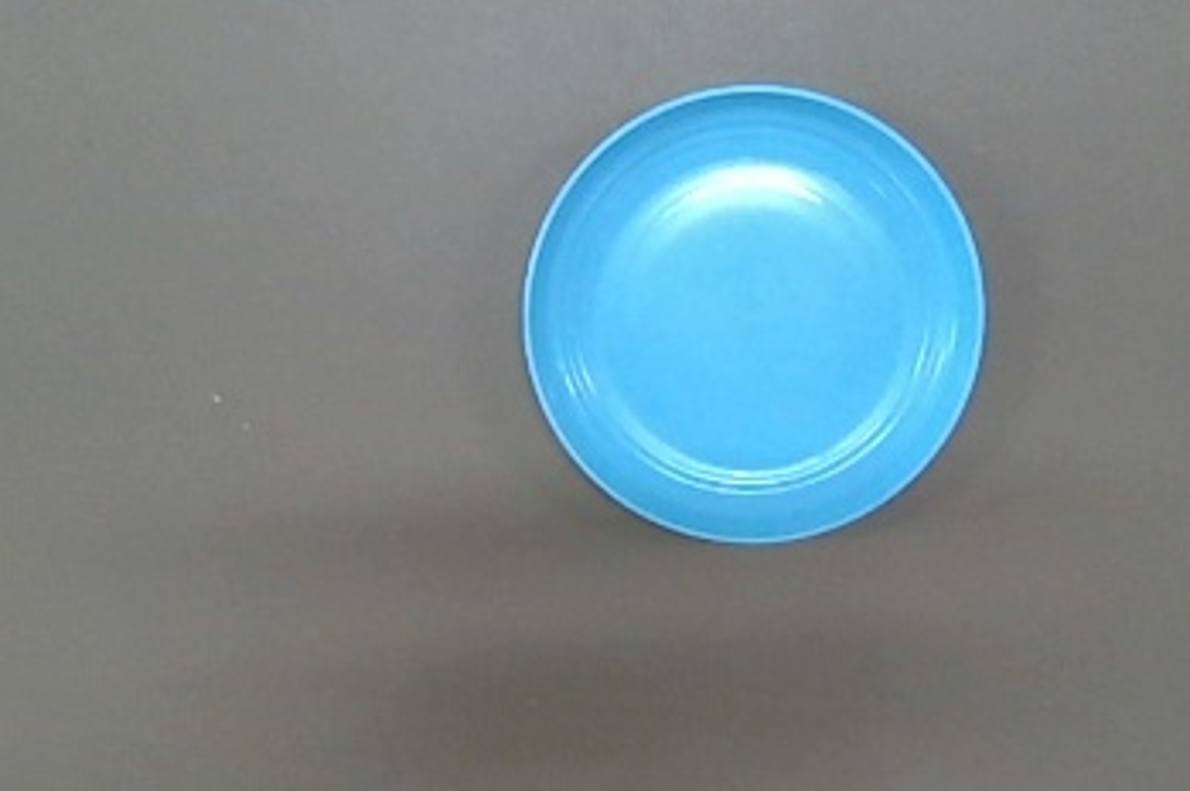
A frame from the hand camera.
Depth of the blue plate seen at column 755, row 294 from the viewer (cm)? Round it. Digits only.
58
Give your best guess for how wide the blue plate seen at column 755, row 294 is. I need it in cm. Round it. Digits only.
20
